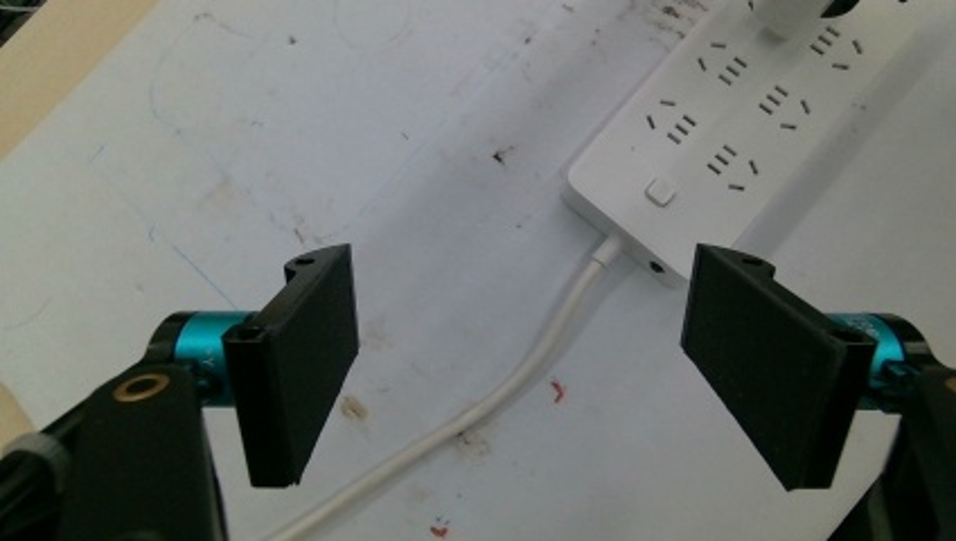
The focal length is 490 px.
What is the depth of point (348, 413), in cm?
27.2
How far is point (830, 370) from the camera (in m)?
0.073
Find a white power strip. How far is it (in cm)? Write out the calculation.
Position in the image: (697, 152)
Opposite edges: (678, 49), (799, 164)
Size in the image = √((799 − 678)² + (164 − 49)²) = 167 px
Actual size ≈ 8.5 cm
Distance = focal length × actual size ÷ size in the image = 490 × 8.5 ÷ 167 = 24.9 cm
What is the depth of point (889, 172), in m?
0.265
